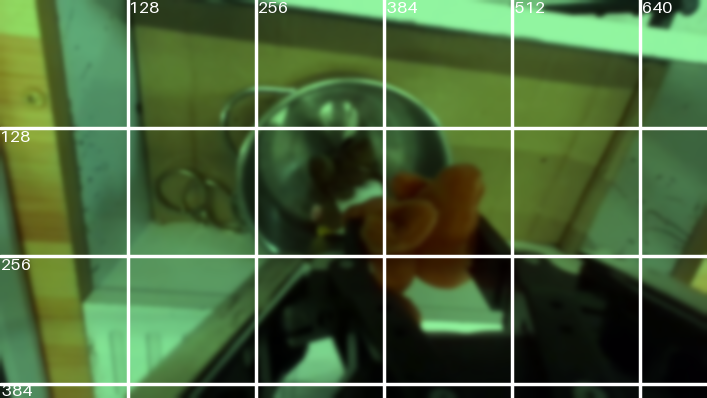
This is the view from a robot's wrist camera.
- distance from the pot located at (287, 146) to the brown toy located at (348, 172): 0.039 metres
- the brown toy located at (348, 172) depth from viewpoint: 0.235 metres
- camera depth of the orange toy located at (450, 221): 0.152 metres
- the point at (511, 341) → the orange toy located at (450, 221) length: 0.063 metres
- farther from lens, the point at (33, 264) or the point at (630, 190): the point at (630, 190)
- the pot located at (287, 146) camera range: 0.239 metres
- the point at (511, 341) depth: 0.094 metres
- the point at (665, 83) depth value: 0.253 metres
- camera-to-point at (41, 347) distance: 0.206 metres
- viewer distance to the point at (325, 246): 0.137 metres
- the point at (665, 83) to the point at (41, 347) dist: 0.386 metres
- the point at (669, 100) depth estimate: 0.248 metres
